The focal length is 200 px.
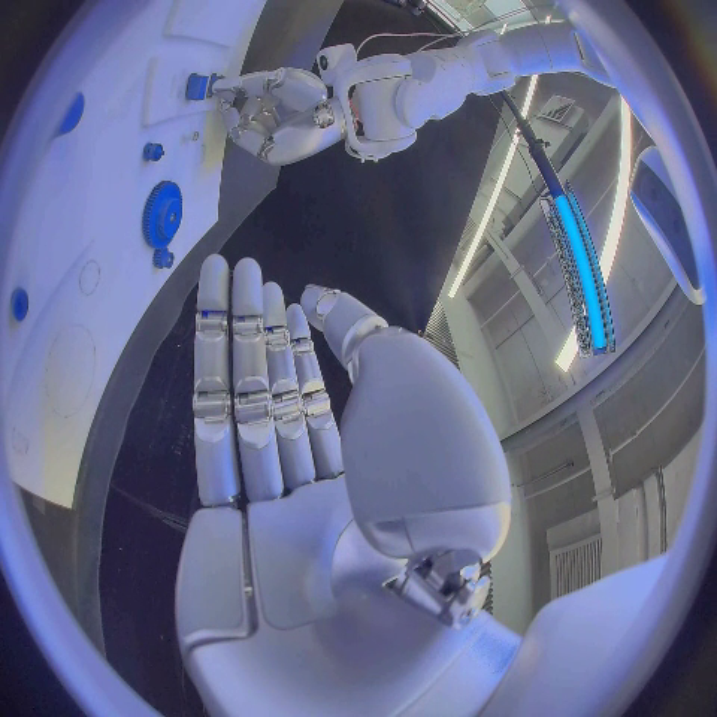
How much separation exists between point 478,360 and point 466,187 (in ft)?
5.901

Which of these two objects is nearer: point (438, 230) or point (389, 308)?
point (438, 230)

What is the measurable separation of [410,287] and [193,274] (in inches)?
37.48

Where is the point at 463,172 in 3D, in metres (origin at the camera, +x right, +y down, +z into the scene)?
(0.510, -0.669, 0.674)

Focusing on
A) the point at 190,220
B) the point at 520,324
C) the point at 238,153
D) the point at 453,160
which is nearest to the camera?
the point at 190,220

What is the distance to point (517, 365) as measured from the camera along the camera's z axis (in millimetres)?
2069

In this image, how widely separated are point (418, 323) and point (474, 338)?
1586mm

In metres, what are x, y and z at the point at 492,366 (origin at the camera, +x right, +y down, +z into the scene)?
(1.859, 0.095, 2.260)

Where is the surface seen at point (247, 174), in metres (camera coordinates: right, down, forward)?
(-0.226, -0.322, 0.335)

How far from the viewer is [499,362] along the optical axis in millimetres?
2330

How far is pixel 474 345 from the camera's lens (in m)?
2.178

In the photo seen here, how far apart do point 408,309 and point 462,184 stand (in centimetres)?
60.1

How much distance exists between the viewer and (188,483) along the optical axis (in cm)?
53.1

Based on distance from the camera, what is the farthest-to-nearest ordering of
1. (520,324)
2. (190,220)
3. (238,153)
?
1. (520,324)
2. (238,153)
3. (190,220)

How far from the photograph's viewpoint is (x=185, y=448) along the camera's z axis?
57.0 cm

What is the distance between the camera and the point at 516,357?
6.876 ft

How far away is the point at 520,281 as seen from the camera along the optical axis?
180.7 centimetres

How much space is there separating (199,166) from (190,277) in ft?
0.492

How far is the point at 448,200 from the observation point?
0.748 meters

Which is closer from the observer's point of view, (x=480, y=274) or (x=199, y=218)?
(x=199, y=218)

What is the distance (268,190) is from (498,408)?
2.581 meters

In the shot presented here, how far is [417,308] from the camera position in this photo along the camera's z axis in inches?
43.30
